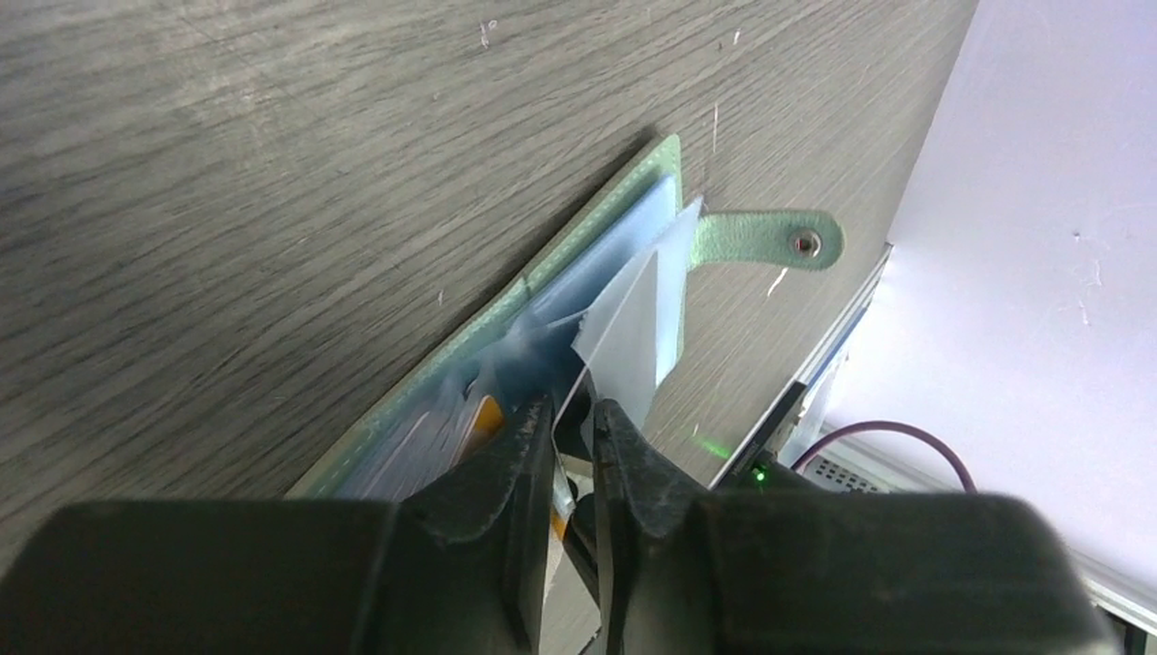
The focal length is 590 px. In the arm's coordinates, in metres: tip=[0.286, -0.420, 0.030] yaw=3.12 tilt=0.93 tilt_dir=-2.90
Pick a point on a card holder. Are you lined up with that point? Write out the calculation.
Card holder: at (573, 266)
Spot straight below the gripper: (568, 401)
Offset right in the image ≈ 0.012 m
Offset up in the image ≈ 0.031 m
Image right, in the arm's axes = (cos(yaw), sin(yaw)) = (cos(3.12), sin(3.12)) = (-1.000, 0.022)
Image up, in the arm's axes = (-sin(yaw), cos(yaw)) = (-0.022, -1.000)
Move = offset right × image right + offset up × image up = 0.012 × (-1.000, 0.022) + 0.031 × (-0.022, -1.000) = (-0.013, -0.031) m
Target = tip + move = (0.286, -0.420) + (-0.013, -0.031) = (0.273, -0.451) m
Distance to move = √((-0.013)² + (-0.031)²) = 0.034 m
Lined up (within 0.02 m)? 0.034 ≥ 0.02, so no
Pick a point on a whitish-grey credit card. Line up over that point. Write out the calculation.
Whitish-grey credit card: at (631, 328)
Spot straight below the gripper: (568, 401)
Offset right in the image ≈ 0.021 m
Offset up in the image ≈ 0.012 m
Image right, in the arm's axes = (cos(yaw), sin(yaw)) = (cos(3.12), sin(3.12)) = (-1.000, 0.022)
Image up, in the arm's axes = (-sin(yaw), cos(yaw)) = (-0.022, -1.000)
Move = offset right × image right + offset up × image up = 0.021 × (-1.000, 0.022) + 0.012 × (-0.022, -1.000) = (-0.021, -0.012) m
Target = tip + move = (0.286, -0.420) + (-0.021, -0.012) = (0.265, -0.432) m
Distance to move = √((-0.021)² + (-0.012)²) = 0.024 m
Lined up before the move (within 0.02 m)? 0.024 ≥ 0.02, so no
